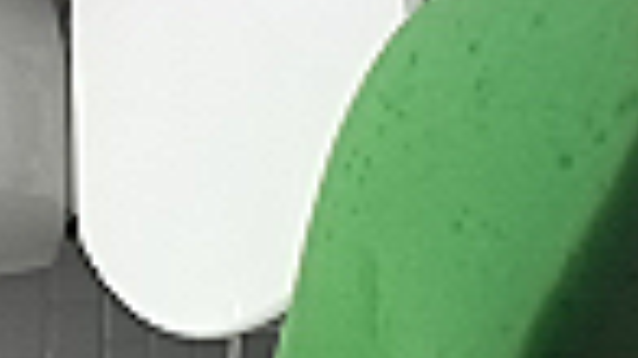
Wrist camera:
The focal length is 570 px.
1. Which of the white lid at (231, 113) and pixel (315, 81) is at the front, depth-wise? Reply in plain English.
It looks like pixel (315, 81) is nearer.
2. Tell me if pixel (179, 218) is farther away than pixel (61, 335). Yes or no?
no
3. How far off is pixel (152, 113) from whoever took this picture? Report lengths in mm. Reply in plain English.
Looks like 455 millimetres.
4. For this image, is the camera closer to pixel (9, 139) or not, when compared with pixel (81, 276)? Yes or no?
yes
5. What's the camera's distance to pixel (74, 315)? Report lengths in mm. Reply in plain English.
Looks like 901 millimetres.
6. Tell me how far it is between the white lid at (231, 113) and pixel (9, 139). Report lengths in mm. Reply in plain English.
404 millimetres
